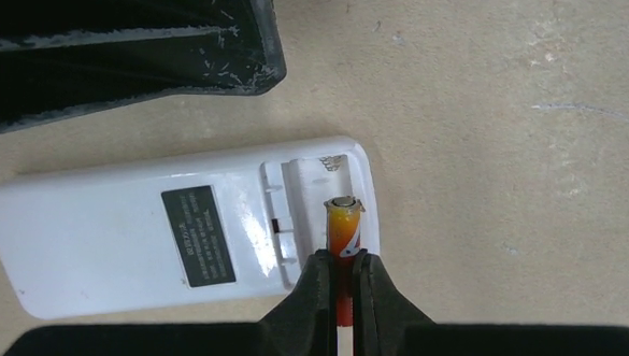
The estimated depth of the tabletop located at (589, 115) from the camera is 6.1 in.
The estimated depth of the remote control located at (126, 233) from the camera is 6.5 in.
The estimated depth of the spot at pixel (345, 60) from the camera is 6.1 in.
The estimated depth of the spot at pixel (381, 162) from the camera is 6.6 in.
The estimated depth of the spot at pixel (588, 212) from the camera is 6.6 in.
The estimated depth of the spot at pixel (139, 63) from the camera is 4.0 in.
